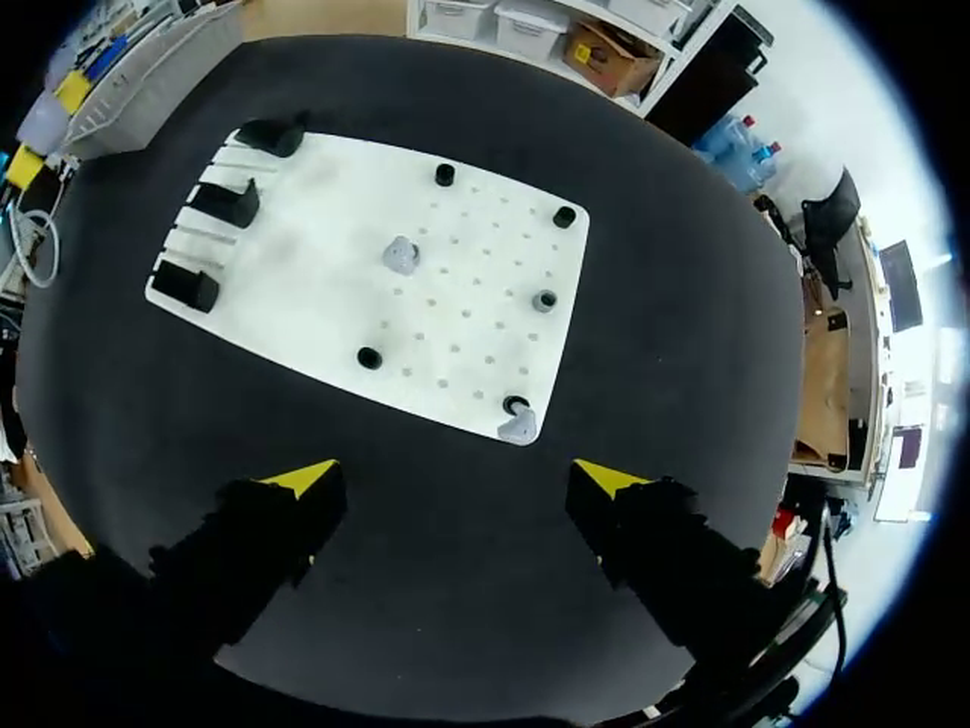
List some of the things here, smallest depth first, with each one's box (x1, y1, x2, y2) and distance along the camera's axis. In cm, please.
1. gray plastic part: [497, 403, 538, 446], 13.7 cm
2. black plastic bracket: [188, 177, 259, 229], 14.1 cm
3. gray plastic part: [382, 235, 420, 276], 14.3 cm
4. black plastic bracket: [236, 111, 309, 158], 14.7 cm
5. white perforated board: [146, 132, 590, 440], 17.5 cm
6. gray plastic part: [532, 290, 558, 314], 17.6 cm

